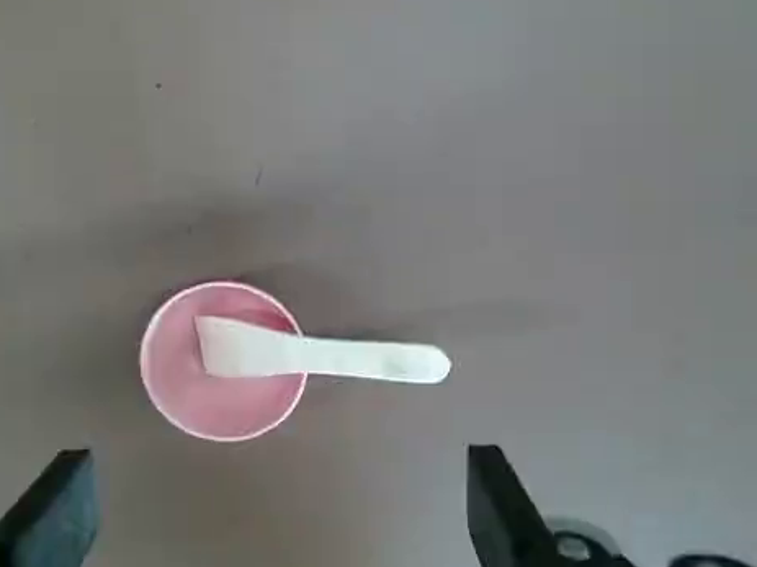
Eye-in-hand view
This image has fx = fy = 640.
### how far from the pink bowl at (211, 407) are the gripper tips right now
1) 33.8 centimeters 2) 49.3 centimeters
1

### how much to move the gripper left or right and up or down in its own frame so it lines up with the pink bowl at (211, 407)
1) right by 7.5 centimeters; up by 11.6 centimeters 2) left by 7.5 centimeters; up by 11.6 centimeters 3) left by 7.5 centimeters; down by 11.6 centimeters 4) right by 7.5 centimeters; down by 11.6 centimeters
3

